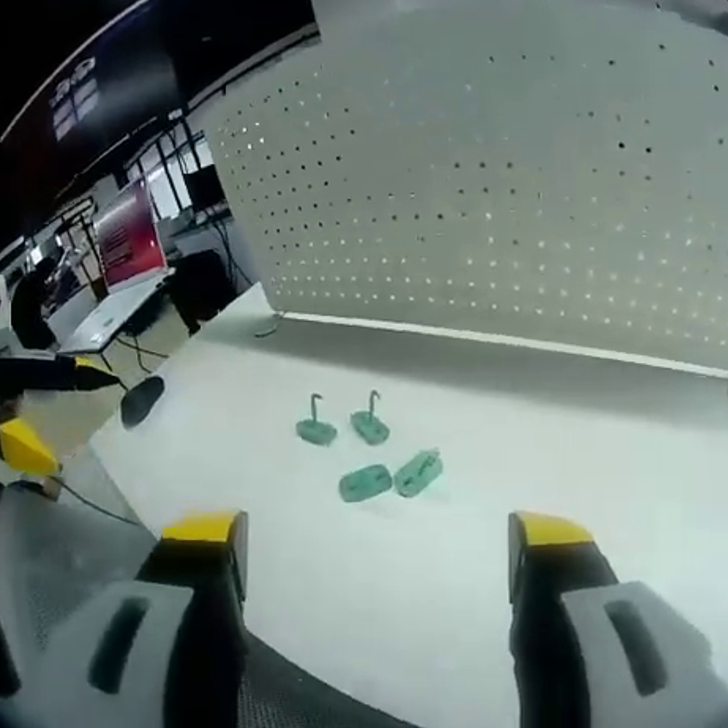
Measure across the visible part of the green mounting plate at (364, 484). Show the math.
Actual size ~ 4.5 cm
Edge pixels: (339, 492), (389, 475)
Size in pixels = sqrt((389 - 339)**2 + (492 - 475)**2) = 53 px
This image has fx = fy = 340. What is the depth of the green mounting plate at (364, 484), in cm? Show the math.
Depth = focal length * actual size / size in pixels = 340 * 4.5 / 53 = 28.9 cm
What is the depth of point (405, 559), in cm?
21.5
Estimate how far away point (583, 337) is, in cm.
31.5
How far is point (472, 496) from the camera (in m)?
0.242
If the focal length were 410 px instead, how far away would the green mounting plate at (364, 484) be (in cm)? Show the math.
Depth = focal length * actual size / size in pixels = 410 * 4.5 / 53 = 34.8 cm
